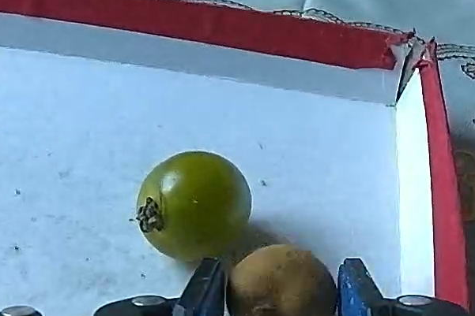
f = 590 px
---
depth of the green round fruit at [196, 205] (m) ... 0.169
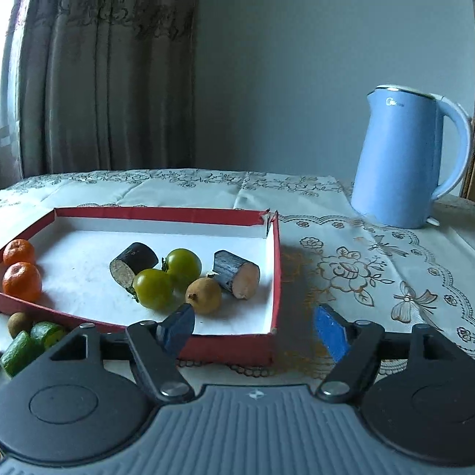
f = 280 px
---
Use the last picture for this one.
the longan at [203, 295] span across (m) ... 0.028
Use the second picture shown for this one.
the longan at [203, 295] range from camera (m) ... 0.206
